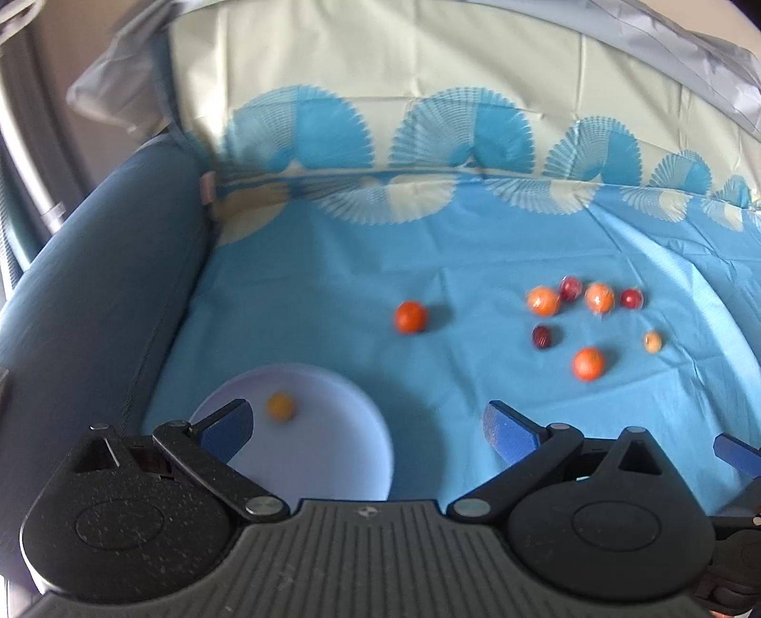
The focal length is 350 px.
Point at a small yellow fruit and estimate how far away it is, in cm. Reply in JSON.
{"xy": [279, 405], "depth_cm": 31.8}
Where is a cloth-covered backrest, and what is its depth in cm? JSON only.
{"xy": [428, 110], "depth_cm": 50.6}
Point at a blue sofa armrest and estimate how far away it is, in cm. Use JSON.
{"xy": [95, 285], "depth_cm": 28.9}
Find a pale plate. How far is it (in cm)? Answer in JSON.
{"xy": [333, 457], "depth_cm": 29.5}
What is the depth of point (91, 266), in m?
0.293
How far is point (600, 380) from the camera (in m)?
0.328
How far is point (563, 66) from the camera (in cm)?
44.4
